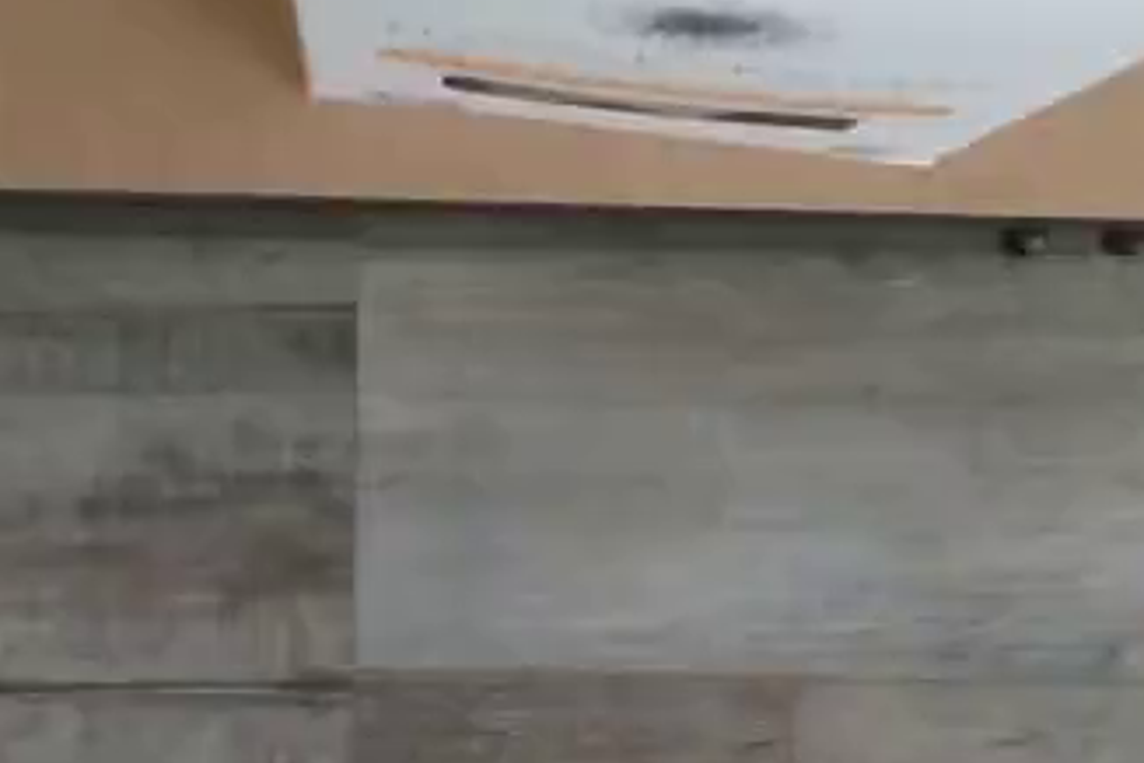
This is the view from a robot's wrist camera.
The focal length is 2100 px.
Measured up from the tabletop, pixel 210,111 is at 0.0cm.
